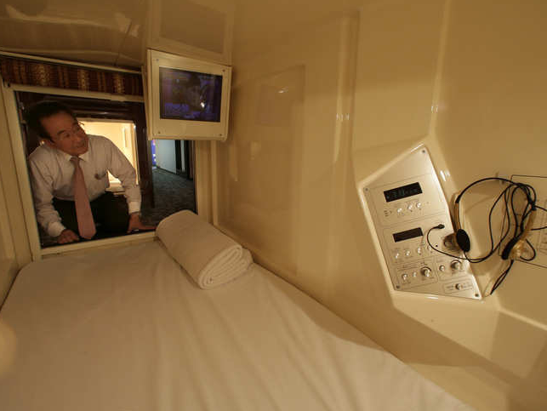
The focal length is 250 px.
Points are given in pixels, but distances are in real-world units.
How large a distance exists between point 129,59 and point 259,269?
148 cm

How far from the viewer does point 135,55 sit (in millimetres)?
1422

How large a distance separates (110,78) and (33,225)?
996 millimetres

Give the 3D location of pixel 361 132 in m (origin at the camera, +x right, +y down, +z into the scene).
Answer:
(0.30, -0.25, 0.84)

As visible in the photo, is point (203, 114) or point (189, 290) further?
point (203, 114)

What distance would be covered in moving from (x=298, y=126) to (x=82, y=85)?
1332 millimetres

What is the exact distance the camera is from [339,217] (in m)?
0.97

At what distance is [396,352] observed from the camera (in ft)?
2.79

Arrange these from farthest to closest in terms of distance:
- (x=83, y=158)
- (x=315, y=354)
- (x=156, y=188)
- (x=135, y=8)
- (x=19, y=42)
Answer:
(x=156, y=188)
(x=83, y=158)
(x=19, y=42)
(x=135, y=8)
(x=315, y=354)

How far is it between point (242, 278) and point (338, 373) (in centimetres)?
63

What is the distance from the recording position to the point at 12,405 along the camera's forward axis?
24.5 inches

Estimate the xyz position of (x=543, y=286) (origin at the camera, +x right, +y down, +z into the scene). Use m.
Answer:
(0.61, 0.18, 0.58)

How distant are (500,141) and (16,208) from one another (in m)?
2.15

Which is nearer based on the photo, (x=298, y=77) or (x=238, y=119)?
(x=298, y=77)

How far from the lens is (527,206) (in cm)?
58

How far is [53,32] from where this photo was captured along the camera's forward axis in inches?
43.9

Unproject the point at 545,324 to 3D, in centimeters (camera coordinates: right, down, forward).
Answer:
(61, 27, 58)

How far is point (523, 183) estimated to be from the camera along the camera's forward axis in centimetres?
59

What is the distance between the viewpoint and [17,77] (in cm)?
124

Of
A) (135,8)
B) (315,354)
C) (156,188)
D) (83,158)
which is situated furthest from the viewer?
(156,188)

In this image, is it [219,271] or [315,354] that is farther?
[219,271]

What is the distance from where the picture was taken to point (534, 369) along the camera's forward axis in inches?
23.1

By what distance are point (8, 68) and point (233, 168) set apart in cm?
126
